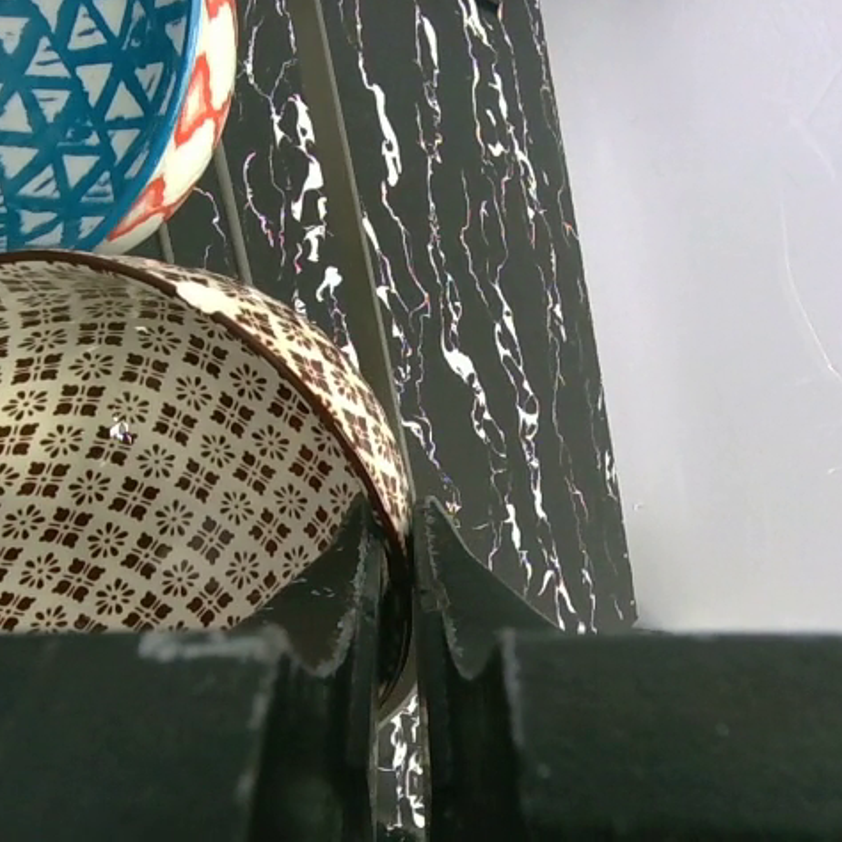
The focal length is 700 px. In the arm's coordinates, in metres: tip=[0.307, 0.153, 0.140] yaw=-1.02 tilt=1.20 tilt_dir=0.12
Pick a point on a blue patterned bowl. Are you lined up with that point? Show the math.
Blue patterned bowl: pixel (4, 118)
Where the gripper would land if lowered vertically: (295, 516)
Offset right in the image ~ -0.059 m
Offset up in the image ~ 0.102 m
Image right, in the arm's axes = (cos(yaw), sin(yaw)) = (cos(-1.02), sin(-1.02)) = (0.523, -0.852)
Image up, in the arm's axes = (-sin(yaw), cos(yaw)) = (0.852, 0.523)
Move = offset right * image right + offset up * image up = -0.059 * (0.523, -0.852) + 0.102 * (0.852, 0.523) = (0.056, 0.104) m
Goal = tip + move = (0.307, 0.153) + (0.056, 0.104) = (0.363, 0.257) m
Length of the move = sqrt(0.056**2 + 0.104**2) = 0.118 m
Lined up (within 0.02 m)? 0.118 >= 0.02, so no
